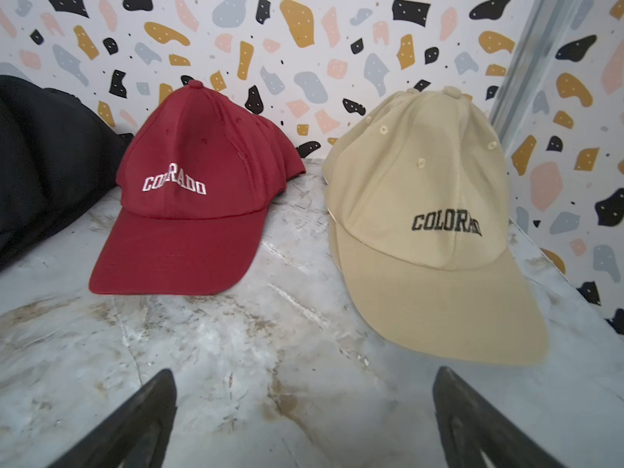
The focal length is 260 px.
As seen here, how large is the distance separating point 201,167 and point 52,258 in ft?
0.59

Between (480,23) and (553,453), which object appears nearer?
(553,453)

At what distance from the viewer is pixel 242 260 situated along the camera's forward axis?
25.8 centimetres

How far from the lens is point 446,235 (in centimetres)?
22.9

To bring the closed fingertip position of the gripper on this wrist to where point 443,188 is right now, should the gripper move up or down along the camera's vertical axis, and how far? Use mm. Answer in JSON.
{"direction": "up", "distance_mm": 87}

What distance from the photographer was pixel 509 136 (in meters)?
0.44

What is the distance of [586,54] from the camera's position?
0.33m

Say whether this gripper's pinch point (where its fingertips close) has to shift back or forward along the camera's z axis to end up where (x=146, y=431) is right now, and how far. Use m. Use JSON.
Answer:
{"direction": "back", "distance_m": 0.018}

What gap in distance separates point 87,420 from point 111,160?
1.062ft

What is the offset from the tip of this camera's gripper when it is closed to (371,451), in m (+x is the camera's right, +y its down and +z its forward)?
(0.037, 0.071, 0.062)

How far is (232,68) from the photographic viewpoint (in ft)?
1.35

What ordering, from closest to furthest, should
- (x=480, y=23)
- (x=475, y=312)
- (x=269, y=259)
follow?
(x=475, y=312) < (x=269, y=259) < (x=480, y=23)

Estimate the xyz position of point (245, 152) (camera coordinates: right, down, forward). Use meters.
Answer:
(-0.078, -0.088, 0.300)

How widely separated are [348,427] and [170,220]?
0.23 metres

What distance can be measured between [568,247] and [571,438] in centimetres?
26.1

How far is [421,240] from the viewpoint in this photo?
0.24m

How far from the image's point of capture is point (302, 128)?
1.511 ft

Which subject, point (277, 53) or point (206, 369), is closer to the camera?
point (206, 369)

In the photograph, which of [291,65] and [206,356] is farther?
[291,65]

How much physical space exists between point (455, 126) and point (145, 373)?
0.31 metres

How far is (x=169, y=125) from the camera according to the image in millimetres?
281

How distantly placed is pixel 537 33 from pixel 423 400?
18.38 inches

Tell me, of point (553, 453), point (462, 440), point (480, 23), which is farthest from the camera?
point (480, 23)

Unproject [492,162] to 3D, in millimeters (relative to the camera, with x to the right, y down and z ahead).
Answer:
(188, -70, 277)

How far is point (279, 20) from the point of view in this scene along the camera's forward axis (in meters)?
0.37

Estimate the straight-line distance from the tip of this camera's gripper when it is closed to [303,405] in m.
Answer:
0.10

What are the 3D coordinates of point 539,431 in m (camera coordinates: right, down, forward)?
(0.143, 0.116, 0.169)
